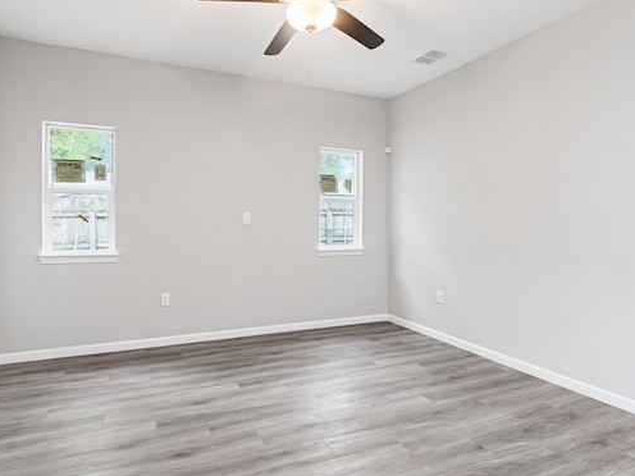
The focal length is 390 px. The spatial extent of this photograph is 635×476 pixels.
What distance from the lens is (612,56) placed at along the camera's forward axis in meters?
2.74

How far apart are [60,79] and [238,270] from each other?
2360 millimetres

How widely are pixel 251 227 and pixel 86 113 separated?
1.85 metres

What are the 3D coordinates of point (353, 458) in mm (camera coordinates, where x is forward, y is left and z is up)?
(1998, -176, -1112)

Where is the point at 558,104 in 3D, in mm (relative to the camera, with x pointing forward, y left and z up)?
(3037, -1778, 998)

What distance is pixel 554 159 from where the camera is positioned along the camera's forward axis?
3067mm

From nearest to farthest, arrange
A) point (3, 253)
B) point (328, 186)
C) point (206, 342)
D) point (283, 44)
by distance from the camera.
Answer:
point (283, 44), point (3, 253), point (206, 342), point (328, 186)

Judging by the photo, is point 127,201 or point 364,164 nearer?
point 127,201

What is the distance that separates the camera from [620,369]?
2742 mm

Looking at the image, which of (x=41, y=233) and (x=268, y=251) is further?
(x=268, y=251)

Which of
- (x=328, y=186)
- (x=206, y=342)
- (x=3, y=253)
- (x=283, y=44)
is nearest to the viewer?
(x=283, y=44)

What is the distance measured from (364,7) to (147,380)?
3.16 metres

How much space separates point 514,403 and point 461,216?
1.76m

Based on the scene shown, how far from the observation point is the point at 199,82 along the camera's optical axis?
3.72 metres

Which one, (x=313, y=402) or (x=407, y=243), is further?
(x=407, y=243)

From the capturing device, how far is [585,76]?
2.88 metres

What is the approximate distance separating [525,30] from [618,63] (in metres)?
0.74

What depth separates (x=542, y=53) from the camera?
3.14 meters

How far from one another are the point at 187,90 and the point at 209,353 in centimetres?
253

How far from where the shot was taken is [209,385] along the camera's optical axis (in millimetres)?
2797

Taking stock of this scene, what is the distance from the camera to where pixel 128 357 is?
329cm

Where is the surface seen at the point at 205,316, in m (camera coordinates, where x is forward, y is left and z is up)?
(3.83, 1.14, -0.79)

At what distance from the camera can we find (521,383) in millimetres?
3086
